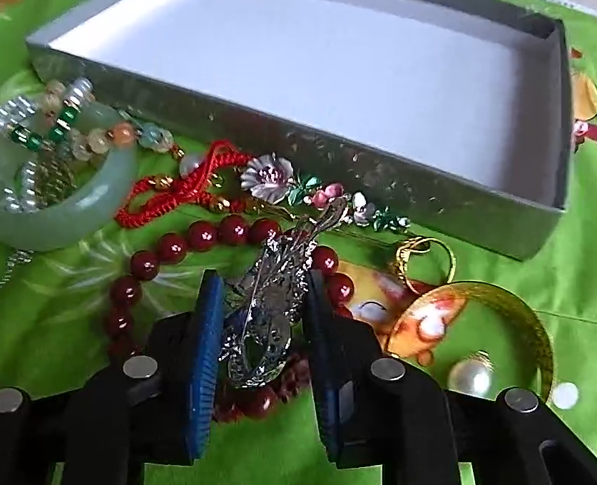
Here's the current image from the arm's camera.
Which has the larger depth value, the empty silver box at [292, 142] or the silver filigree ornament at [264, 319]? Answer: the empty silver box
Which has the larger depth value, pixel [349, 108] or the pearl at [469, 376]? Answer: pixel [349, 108]
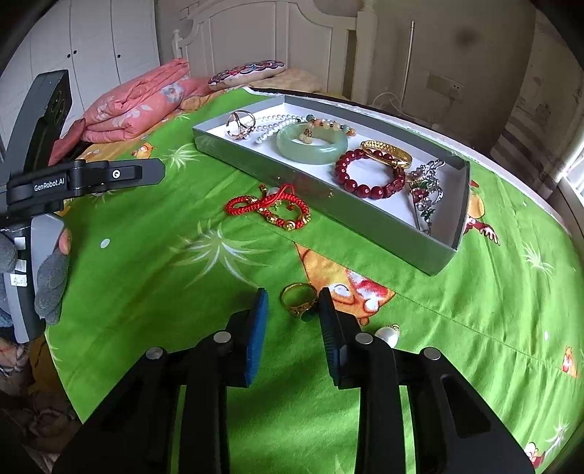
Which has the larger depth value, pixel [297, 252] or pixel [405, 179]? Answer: pixel [405, 179]
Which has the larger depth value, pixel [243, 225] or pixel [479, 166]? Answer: pixel [479, 166]
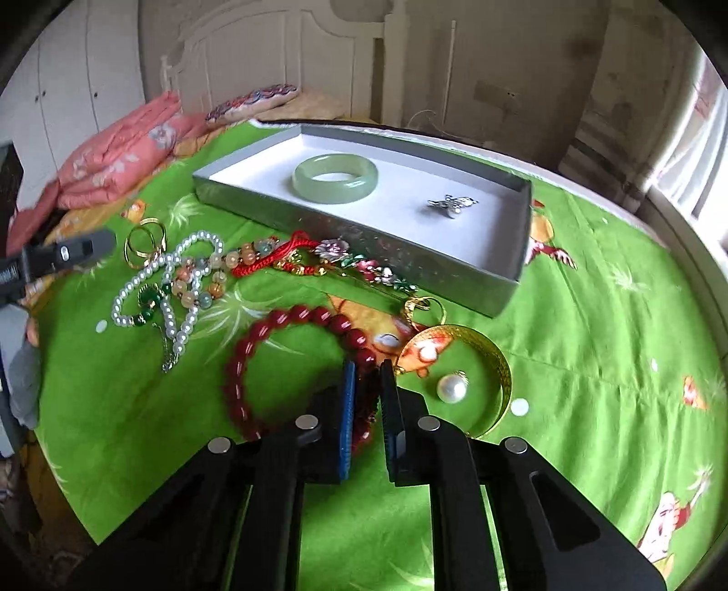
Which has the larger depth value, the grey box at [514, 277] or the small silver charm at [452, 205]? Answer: the small silver charm
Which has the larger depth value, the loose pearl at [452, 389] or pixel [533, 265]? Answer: pixel [533, 265]
